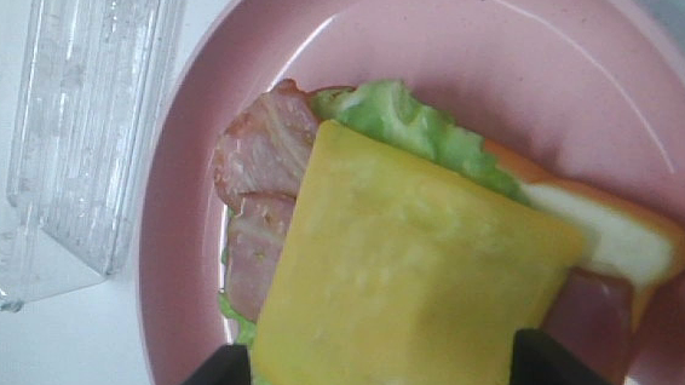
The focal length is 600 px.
Estimate the sideways and vertical offset of the plate located at x=527, y=45 from the gripper's line of sight. 4.4 cm to the right, 5.8 cm up
Please state the horizontal and vertical adjustment that aligns the gripper's axis with the lettuce located at x=381, y=109. 0.5 cm to the right, 4.1 cm up
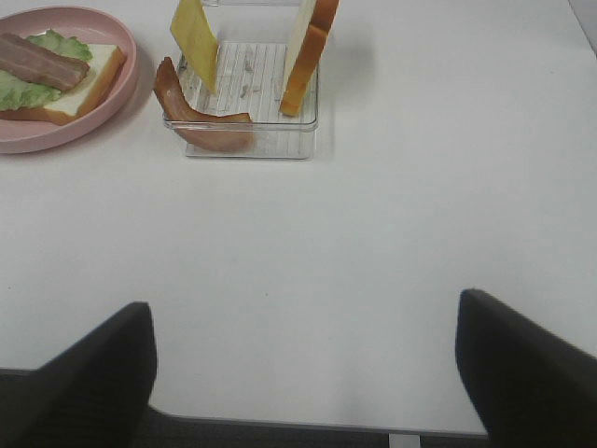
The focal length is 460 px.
Estimate the sideways and vertical offset of the top bread slice located at x=315, y=16 from the gripper's line of sight. 2.0 cm to the right, 8.1 cm up
Please state the horizontal and vertical adjustment that aligns the gripper's axis with the lettuce located at x=20, y=93. 25.3 cm to the left, 1.4 cm up
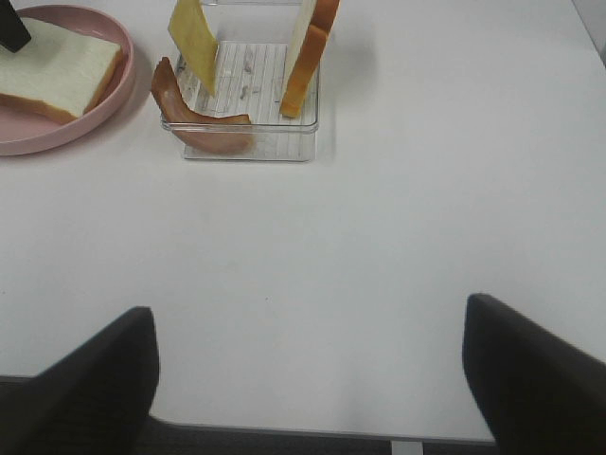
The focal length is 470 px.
Estimate the sideways and vertical offset of the top bread slice located at x=58, y=78 from the gripper's line of sight. 22.7 cm to the left, 2.7 cm up
